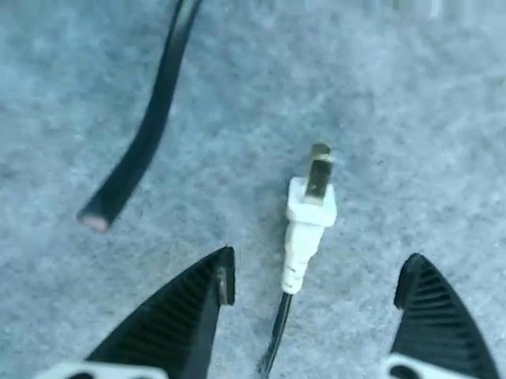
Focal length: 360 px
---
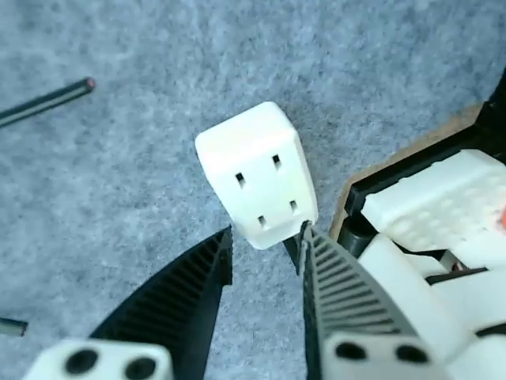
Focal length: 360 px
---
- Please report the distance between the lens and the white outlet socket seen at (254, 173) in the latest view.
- The white outlet socket seen at (254, 173) in the latest view has a depth from the camera of 11.2 cm.
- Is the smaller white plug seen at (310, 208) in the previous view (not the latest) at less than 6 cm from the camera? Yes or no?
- No
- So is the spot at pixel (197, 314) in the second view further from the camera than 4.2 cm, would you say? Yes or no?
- Yes
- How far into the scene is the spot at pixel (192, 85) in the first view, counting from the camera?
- The z-distance from the camera to the spot at pixel (192, 85) in the first view is 10.9 cm.
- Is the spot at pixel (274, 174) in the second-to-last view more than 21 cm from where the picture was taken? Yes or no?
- No
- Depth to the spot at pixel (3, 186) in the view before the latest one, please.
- The distance between the camera and the spot at pixel (3, 186) in the view before the latest one comes out to 11.7 cm.
